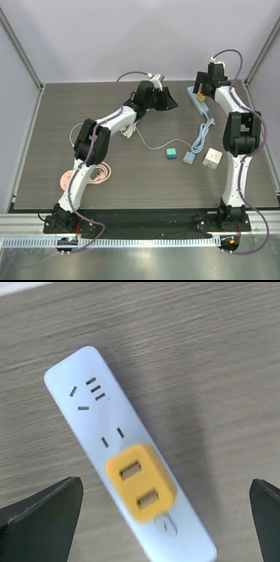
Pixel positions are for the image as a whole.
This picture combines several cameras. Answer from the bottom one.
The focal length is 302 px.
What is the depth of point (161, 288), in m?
0.231
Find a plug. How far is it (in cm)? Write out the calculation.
Position in the image: (140, 483)
Opposite edges: (123, 450), (162, 514)
Size in pixels = √((162 − 123)² + (514 − 450)²) = 75 px
Actual size ≈ 4.0 cm
Depth = focal length × actual size / size in pixels = 302 × 4.0 / 75 = 16.1 cm
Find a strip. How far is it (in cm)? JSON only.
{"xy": [85, 402], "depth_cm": 20.7}
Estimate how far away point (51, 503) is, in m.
0.111
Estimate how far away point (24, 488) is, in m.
0.239
